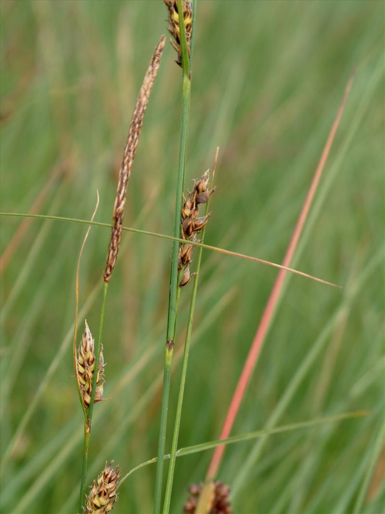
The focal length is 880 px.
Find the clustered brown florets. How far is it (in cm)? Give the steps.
Pixel: (130, 156)
Endpoints: (106, 280), (163, 35)
Span in the image = √((163 − 106)² + (280 − 35)²) = 252 px
True span ≈ 3.6 cm
Distance = focal length × true span / span in the image = 880 × 3.6 / 252 = 12.6 cm
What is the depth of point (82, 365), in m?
0.135
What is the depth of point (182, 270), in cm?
13.7
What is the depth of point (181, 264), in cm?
13.6
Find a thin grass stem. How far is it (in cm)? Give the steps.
Pixel: (175, 255)
Endpoints: (158, 511), (179, 0)
Span in the image = √((179 − 158)² + (511 − 0)²) = 511 px
True span ≈ 7.8 cm
Distance = focal length × true span / span in the image = 880 × 7.8 / 511 = 13.4 cm
